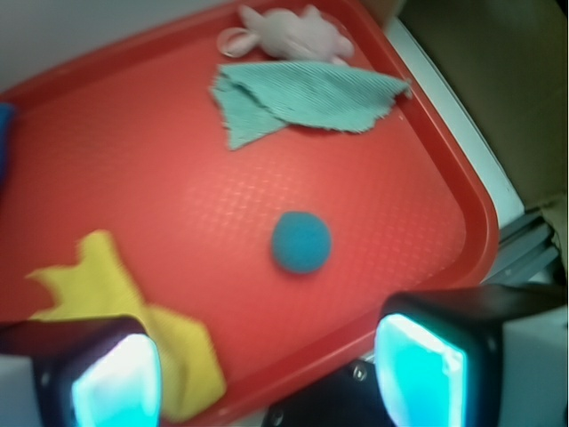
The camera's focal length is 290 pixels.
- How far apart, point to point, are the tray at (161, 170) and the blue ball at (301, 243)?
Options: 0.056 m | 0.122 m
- 0.122 m
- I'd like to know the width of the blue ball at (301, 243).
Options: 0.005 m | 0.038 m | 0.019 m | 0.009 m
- 0.038 m
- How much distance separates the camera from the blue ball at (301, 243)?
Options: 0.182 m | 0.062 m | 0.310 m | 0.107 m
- 0.182 m
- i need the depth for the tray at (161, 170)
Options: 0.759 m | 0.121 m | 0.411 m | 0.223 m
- 0.223 m
